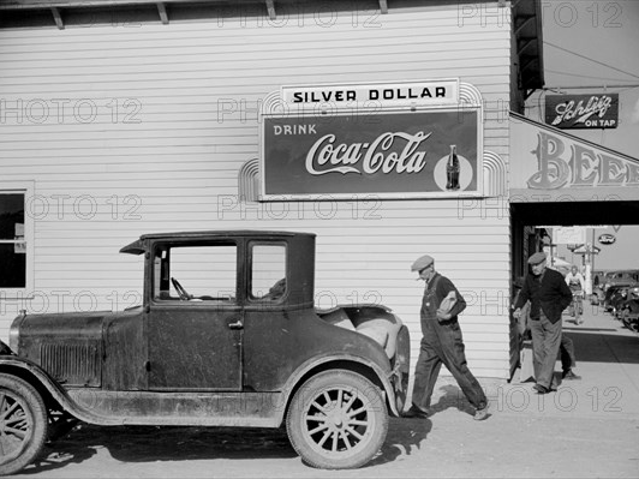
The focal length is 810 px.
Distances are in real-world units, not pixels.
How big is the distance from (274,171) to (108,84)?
304 centimetres

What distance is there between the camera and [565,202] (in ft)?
38.1

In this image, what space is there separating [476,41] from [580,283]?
1332cm

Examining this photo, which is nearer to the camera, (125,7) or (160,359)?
(160,359)

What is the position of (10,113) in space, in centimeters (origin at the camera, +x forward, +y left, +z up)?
(1311, 499, 203)

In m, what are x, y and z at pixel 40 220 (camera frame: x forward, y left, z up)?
(13.03, 4.48, 0.31)

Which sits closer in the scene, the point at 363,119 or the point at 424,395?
the point at 424,395

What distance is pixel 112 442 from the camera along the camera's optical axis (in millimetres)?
7810

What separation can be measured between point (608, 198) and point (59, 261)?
27.7 ft

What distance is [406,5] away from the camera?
12040 mm

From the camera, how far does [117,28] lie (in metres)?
12.9

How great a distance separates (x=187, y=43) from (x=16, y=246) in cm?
435

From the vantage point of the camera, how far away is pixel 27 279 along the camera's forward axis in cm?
1307

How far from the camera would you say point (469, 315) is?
38.2 feet

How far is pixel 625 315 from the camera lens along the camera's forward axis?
22308 mm

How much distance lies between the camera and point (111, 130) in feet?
41.9

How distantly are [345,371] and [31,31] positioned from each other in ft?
29.8

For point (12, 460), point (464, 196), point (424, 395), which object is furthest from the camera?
point (464, 196)

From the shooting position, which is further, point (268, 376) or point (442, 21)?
point (442, 21)

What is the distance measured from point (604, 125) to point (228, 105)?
12070mm

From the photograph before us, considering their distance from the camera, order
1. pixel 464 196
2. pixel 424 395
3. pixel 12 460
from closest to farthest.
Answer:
pixel 12 460 → pixel 424 395 → pixel 464 196

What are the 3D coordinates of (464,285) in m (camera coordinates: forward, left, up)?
(11.66, -2.10, -0.66)

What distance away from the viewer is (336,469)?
22.3 feet
